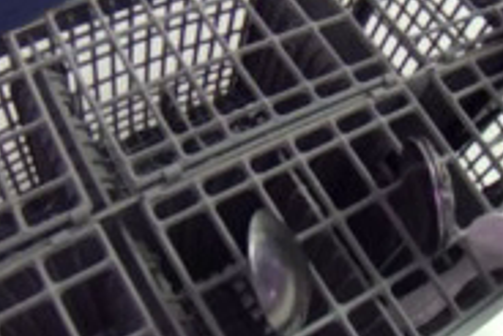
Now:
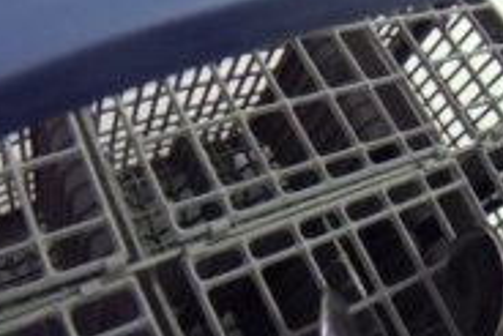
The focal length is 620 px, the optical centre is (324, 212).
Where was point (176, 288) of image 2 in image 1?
[139, 229]
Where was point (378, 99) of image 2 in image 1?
[324, 39]
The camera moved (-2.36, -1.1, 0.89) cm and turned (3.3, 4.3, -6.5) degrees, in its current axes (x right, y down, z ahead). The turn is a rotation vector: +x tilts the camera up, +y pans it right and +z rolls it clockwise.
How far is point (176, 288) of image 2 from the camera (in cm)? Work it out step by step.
Match in image 1: (139, 229)
Lens distortion: too large to triangulate
Depth by eye ≈ 14.1 cm
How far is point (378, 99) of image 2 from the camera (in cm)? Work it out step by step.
Match in image 1: (324, 39)
Lens distortion: too large to triangulate
Depth by eye ≈ 18.1 cm
